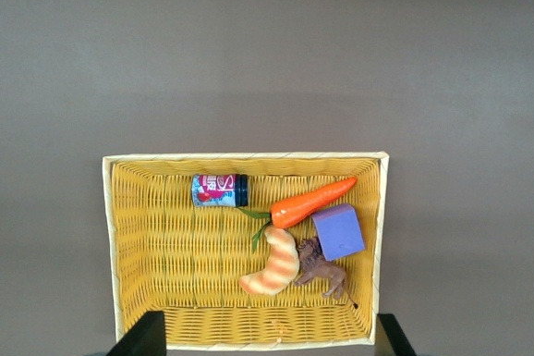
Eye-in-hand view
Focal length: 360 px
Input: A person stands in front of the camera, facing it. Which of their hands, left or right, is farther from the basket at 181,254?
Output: left
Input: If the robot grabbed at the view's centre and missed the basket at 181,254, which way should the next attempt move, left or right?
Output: left
